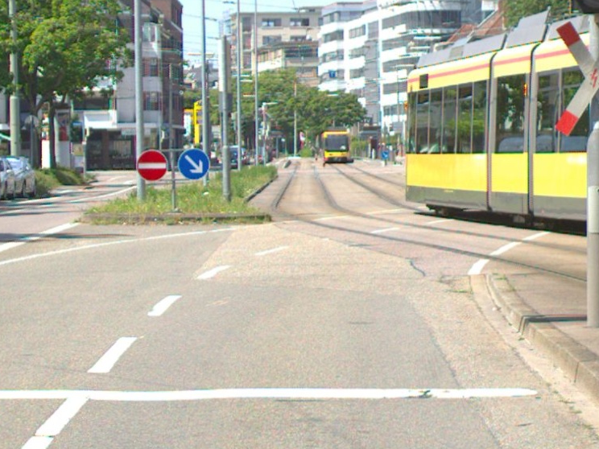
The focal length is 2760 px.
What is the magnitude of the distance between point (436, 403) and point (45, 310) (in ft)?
30.5

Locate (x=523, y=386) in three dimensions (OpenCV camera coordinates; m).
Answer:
(1.40, 1.01, 17.23)

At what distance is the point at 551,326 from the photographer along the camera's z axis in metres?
20.9

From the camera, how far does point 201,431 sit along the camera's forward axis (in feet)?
48.3

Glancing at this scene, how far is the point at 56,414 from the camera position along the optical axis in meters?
15.5

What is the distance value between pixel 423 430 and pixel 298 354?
485cm

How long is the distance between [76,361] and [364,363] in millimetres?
2024

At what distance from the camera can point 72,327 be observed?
892 inches

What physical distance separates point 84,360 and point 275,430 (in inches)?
185

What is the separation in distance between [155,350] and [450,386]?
10.9 ft

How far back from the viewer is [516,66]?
4695 cm

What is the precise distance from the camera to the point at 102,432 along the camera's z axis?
14614 mm

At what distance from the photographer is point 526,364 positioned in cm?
1859

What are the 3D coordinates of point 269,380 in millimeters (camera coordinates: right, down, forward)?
(-191, 981, 17475)

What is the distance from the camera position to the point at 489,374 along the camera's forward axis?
59.1 feet

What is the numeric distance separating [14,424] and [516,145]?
3235 centimetres

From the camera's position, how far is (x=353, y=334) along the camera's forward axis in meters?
21.4

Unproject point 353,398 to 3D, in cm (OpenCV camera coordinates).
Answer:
(32, 103, 1642)
